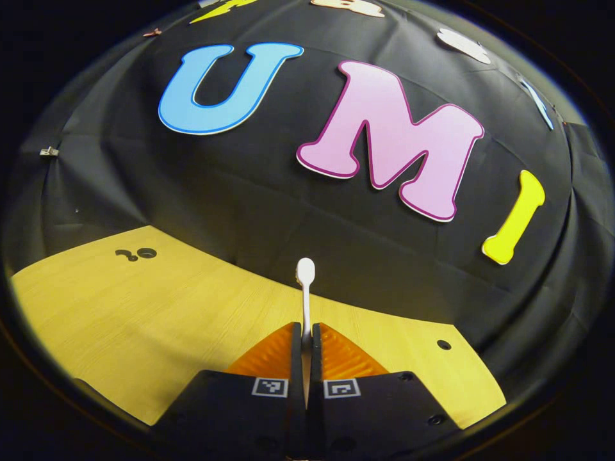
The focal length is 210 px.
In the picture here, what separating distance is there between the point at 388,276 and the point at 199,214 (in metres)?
0.481

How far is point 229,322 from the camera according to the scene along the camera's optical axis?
0.312m

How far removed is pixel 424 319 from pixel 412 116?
60.7cm

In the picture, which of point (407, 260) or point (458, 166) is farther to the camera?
point (407, 260)

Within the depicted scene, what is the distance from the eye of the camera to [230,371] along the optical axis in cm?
7.1

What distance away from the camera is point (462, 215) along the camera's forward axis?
36.1cm

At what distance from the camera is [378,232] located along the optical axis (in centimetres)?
40.6

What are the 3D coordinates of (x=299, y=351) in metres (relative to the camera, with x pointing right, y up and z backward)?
(-0.005, -0.076, -0.095)

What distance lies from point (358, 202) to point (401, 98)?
26.1 cm

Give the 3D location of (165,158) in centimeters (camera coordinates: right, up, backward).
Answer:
(-34.4, 20.1, -38.1)

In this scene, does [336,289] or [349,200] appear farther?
[336,289]

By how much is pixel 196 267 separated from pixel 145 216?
273 millimetres

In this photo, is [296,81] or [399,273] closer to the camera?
[296,81]

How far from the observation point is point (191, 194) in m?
0.419

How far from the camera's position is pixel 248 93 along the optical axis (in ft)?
1.002

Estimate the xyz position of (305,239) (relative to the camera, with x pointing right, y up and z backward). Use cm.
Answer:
(-0.5, -2.1, -43.5)

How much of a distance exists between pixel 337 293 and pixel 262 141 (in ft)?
1.404

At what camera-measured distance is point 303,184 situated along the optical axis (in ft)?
1.254

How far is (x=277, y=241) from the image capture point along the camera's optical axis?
0.446m

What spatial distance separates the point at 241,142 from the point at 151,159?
0.273m

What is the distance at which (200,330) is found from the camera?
0.267 m
